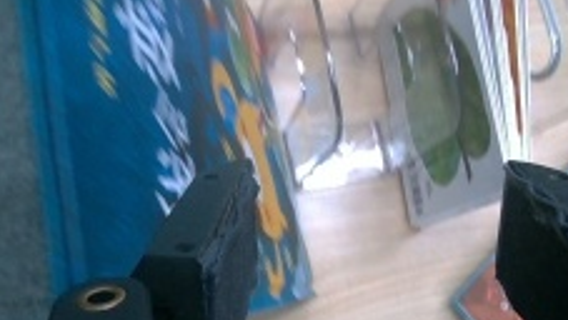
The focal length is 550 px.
Find the depth of point x=291, y=58. Tell me briefly.
The camera sees point x=291, y=58 at a depth of 44.3 centimeters.
depth of point x=526, y=18
Tell me briefly.
Point x=526, y=18 has a depth from the camera of 34.4 centimeters.
distance from camera to point x=486, y=318? Tell me briefly.
Relative to the camera, point x=486, y=318 sits at a depth of 39.9 centimeters.
What's the z-distance of point x=434, y=223 from the camera? Tell me briefly.
In camera coordinates, point x=434, y=223 has a depth of 43.5 centimeters.
